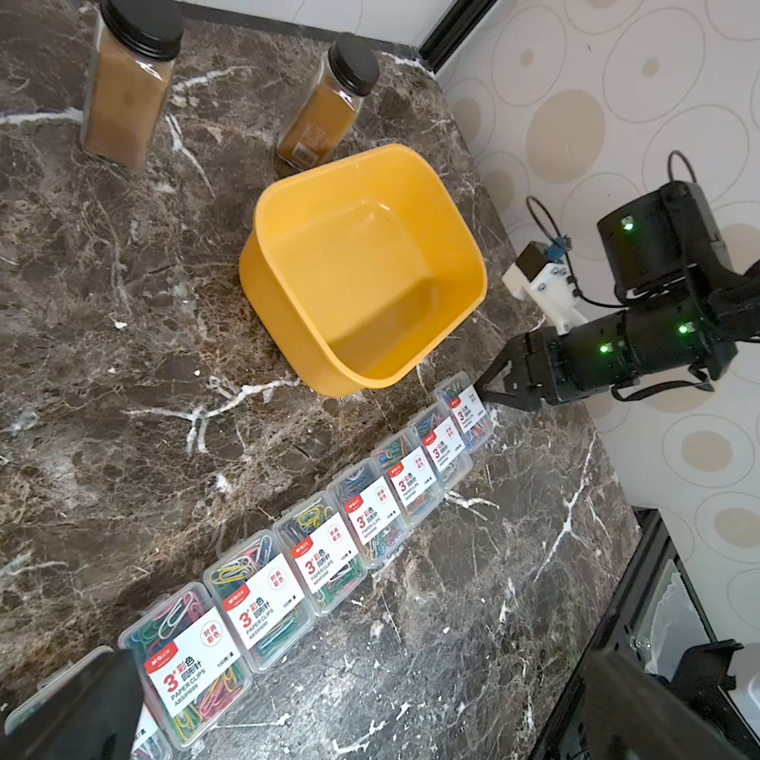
The distance from the fingertips to the yellow box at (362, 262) is sixteen inches.
